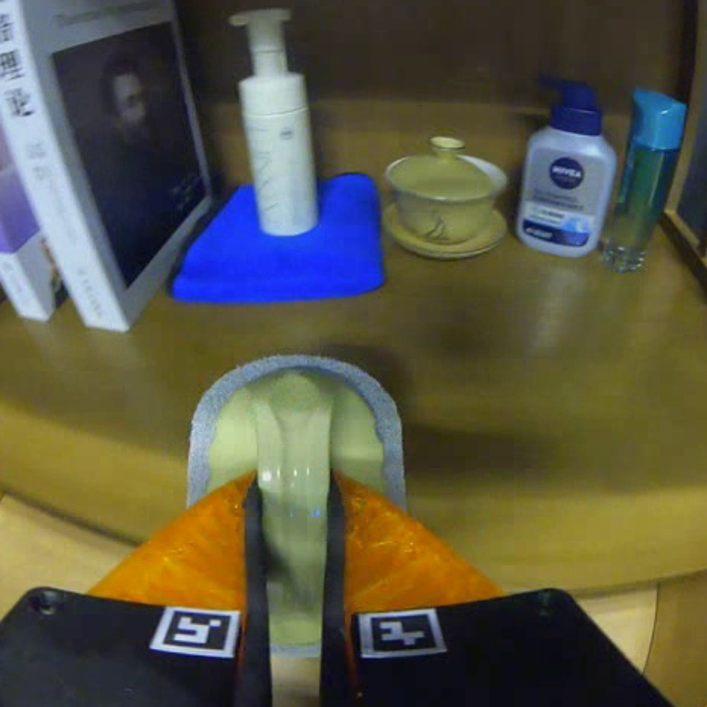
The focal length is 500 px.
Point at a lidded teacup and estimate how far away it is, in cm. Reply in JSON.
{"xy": [443, 193], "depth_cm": 29.0}
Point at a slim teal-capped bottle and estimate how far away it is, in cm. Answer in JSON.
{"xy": [643, 178], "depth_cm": 25.1}
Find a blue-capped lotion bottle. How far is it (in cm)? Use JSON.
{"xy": [564, 186], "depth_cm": 28.5}
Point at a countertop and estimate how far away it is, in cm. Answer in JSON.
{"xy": [537, 431], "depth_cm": 20.7}
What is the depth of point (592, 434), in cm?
19.9
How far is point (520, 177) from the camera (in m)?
0.380
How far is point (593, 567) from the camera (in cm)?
14.2
